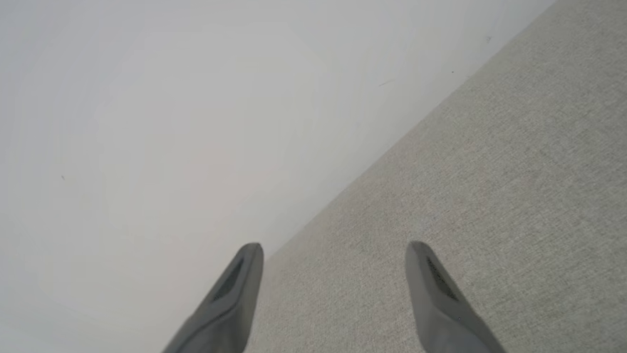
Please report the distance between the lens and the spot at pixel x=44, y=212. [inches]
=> 27.1 in
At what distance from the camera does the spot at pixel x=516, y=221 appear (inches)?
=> 8.4 in
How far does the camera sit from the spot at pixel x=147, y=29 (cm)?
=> 53.3 cm
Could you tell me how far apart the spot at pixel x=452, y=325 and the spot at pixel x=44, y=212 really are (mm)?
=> 827 mm
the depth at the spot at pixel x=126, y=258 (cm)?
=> 74.2 cm
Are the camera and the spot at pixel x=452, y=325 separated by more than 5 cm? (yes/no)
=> yes
